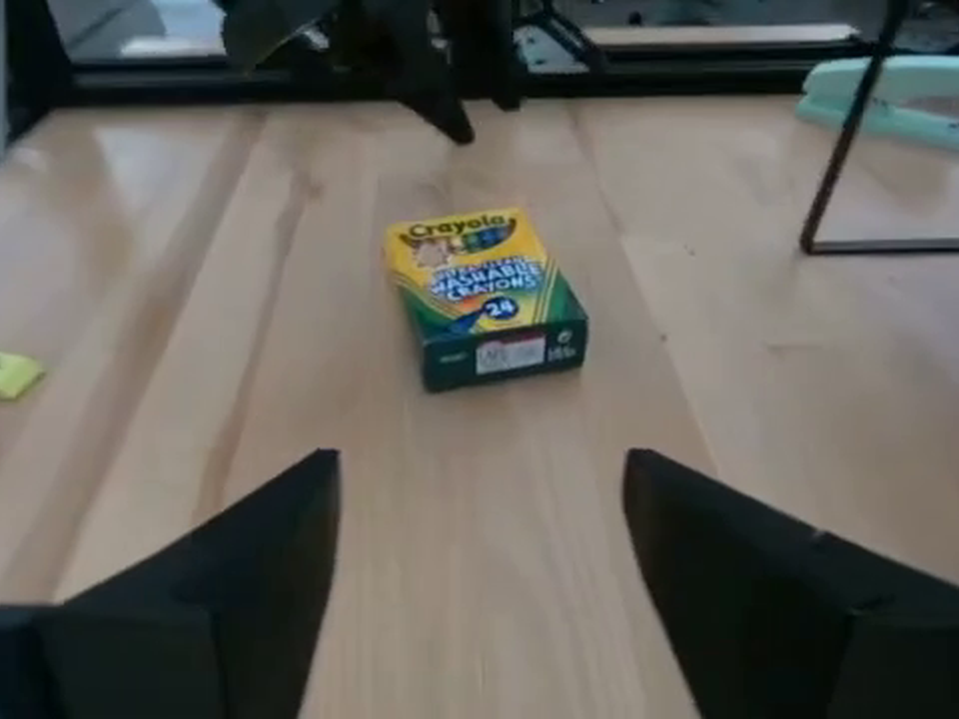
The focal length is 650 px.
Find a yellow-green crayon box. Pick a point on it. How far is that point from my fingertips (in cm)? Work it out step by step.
Where the fingertips would meet: at (481, 472), depth: about 10.9 cm
Yellow-green crayon box: at (498, 316), depth: about 27.2 cm
Ahead = object depth - fingertip depth = 27.2 - 10.9 = 16.3 cm
Right of the fingertips: about 2.3 cm
Down from the fingertips: about -3.8 cm
Distance = sqrt(ahead^2 + right^2 + down^2) = sqrt(16.3^2 + 2.3^2 + (-3.8)^2) = 16.9 cm
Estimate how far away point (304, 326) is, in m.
0.31
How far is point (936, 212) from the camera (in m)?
0.38
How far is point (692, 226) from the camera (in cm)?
37.2
